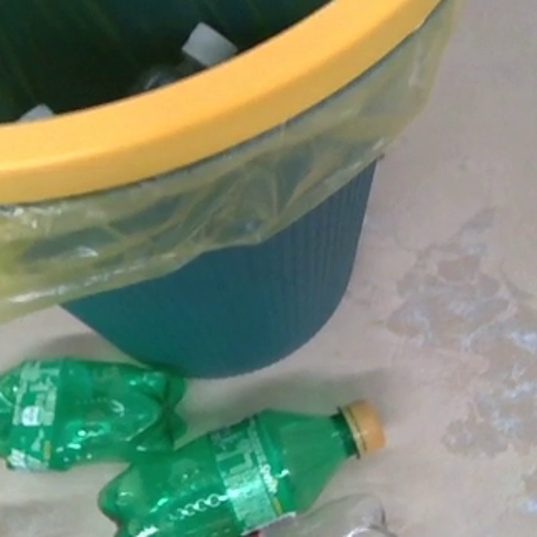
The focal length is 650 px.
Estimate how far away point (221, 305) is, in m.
0.301
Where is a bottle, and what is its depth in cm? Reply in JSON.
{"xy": [261, 469], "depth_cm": 34.3}
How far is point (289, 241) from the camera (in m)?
0.267
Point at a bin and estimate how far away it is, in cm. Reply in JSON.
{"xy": [191, 209], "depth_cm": 19.2}
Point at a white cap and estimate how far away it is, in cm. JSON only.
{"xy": [206, 47], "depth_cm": 40.4}
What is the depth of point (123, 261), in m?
0.209
